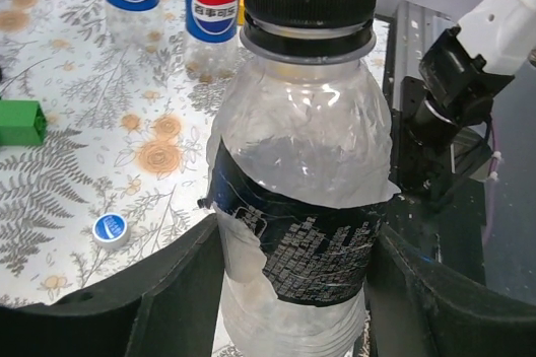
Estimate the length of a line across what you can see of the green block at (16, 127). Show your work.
True size ≈ 4.3 cm
Endpoints: (16, 100), (16, 145)
Apparent size = 145 - 100 = 45 px
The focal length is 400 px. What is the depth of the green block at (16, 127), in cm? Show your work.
Depth = focal length * true size / apparent size = 400 * 4.3 / 45 = 38.2 cm
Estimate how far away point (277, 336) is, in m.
0.135
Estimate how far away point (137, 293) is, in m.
0.078
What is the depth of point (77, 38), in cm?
48.2
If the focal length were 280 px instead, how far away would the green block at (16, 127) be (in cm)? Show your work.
Depth = focal length * true size / apparent size = 280 * 4.3 / 45 = 26.8 cm
